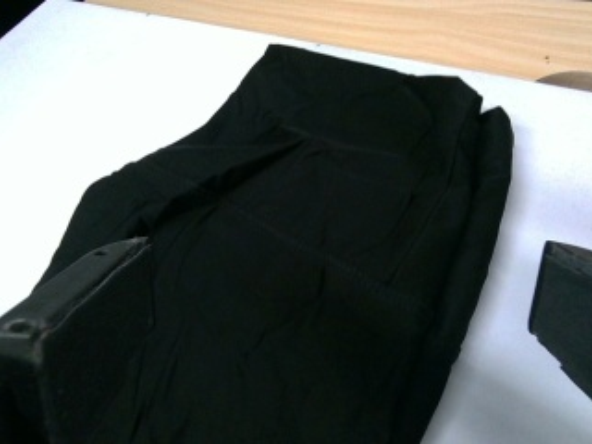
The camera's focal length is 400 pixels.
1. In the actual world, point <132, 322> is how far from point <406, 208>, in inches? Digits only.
4.5
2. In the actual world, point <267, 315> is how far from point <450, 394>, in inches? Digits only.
2.8
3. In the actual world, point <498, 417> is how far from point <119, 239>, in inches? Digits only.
6.5
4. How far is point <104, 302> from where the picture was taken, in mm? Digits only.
66
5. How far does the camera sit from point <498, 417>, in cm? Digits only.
12.3
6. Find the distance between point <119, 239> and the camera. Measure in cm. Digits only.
18.5
